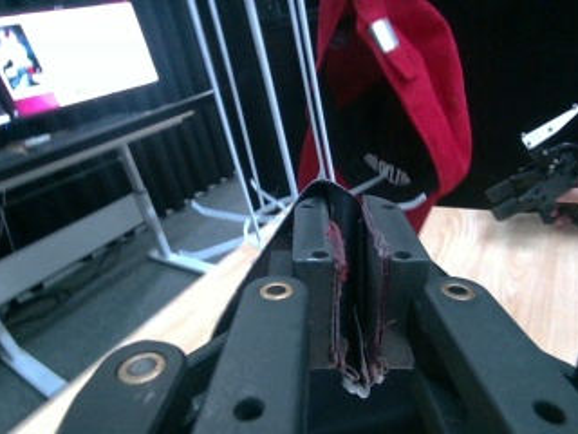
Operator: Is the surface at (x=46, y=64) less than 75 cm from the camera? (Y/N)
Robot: N.
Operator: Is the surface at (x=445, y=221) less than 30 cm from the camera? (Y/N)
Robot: N.
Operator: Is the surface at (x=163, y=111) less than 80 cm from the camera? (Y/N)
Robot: N.
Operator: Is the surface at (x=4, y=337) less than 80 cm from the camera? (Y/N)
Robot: N.
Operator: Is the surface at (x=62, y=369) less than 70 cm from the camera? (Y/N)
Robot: N.
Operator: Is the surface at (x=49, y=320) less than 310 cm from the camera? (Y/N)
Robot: Y.
